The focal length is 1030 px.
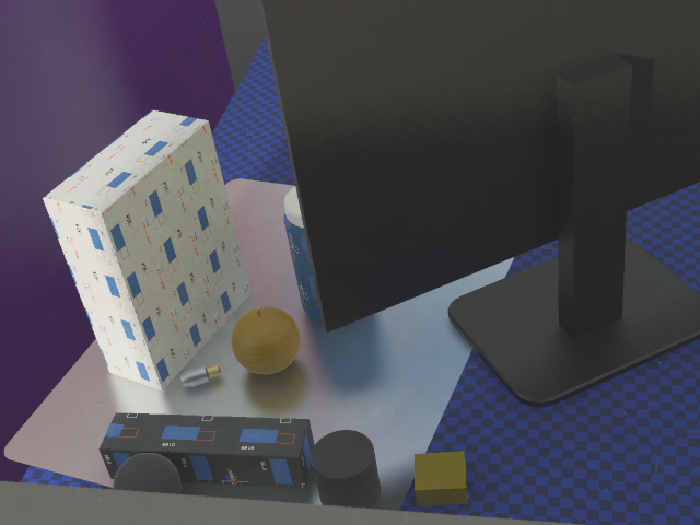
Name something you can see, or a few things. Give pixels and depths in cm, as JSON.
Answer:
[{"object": "cylinder", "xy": [346, 469], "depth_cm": 83.4}, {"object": "box", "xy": [152, 246], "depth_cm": 94.4}, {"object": "plug", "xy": [199, 375], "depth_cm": 99.5}]

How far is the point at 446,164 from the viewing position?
32.71 inches

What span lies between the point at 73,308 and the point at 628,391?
106.5 centimetres

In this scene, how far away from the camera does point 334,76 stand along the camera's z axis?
743 mm

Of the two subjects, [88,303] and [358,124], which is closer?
[358,124]

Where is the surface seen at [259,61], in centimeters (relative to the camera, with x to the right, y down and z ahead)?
(-13.5, -30.0, 153.9)

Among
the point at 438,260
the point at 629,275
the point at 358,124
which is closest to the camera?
the point at 358,124

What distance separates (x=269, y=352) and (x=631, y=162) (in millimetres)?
373

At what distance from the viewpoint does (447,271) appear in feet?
2.936

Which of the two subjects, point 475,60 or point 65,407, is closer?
point 475,60

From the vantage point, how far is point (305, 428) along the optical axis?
2.911 ft

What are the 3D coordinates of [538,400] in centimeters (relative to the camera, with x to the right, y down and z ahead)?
(16.8, 12.3, 91.9)

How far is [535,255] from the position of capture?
1.095 metres

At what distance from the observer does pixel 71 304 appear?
171.2 cm

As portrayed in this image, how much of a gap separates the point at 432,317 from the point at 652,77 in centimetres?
32.0

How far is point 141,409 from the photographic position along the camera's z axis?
0.990m

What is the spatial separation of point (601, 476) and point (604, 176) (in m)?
0.251

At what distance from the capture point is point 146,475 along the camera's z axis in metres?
0.851
